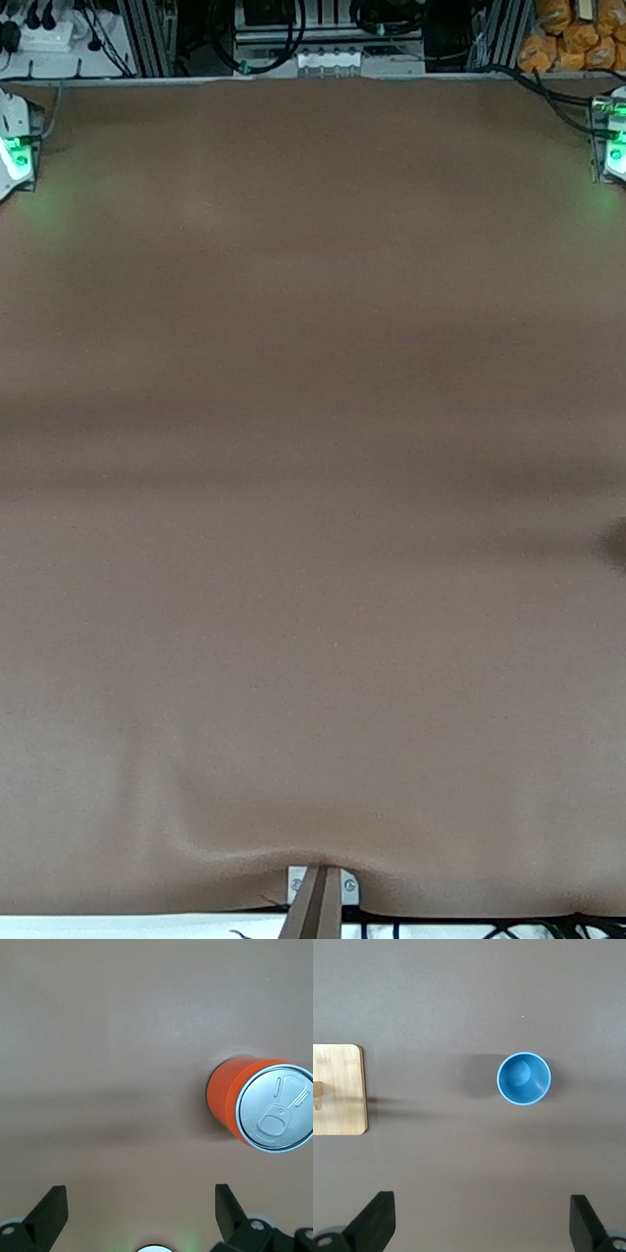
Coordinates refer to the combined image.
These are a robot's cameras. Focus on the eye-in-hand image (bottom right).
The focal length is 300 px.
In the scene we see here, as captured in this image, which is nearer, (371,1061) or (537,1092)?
(537,1092)

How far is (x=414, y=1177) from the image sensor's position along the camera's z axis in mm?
576

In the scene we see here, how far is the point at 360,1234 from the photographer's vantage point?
0.120 metres

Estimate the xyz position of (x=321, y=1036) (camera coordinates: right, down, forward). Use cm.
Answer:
(-25.4, -10.2, 54.2)

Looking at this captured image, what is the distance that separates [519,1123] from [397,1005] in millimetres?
299

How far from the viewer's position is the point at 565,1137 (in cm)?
54.9

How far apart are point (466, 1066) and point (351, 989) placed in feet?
0.758

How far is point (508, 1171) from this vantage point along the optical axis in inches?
22.26

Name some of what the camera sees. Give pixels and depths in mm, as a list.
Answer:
- cup (524, 1078): 530 mm

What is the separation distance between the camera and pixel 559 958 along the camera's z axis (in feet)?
1.636

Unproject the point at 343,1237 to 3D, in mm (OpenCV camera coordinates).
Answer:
(-45, 51, 111)

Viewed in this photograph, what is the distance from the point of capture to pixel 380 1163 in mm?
575

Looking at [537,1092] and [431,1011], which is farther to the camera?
[431,1011]

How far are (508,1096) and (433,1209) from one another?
0.288 m

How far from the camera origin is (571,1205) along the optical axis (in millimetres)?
147

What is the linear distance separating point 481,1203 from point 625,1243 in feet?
1.662

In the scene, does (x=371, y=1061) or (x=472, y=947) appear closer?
(x=472, y=947)

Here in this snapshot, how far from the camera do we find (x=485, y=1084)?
54.1cm
